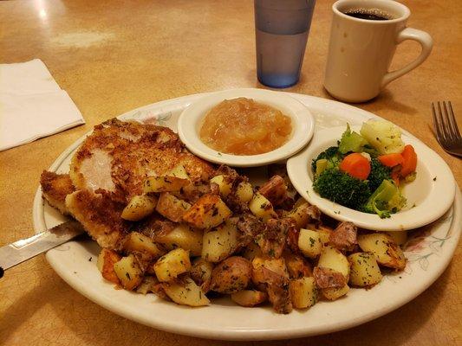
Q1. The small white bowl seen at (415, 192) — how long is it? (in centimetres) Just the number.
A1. 12.1

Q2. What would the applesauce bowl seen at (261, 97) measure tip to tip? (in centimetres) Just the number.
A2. 11.3

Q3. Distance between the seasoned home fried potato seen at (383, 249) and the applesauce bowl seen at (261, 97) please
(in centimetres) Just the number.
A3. 20.1

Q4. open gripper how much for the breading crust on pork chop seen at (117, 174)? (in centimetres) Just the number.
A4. 10.1

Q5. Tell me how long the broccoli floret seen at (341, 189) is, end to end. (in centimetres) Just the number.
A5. 4.0

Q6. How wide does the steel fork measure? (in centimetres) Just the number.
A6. 2.1

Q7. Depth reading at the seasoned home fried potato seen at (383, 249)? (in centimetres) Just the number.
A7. 39.1

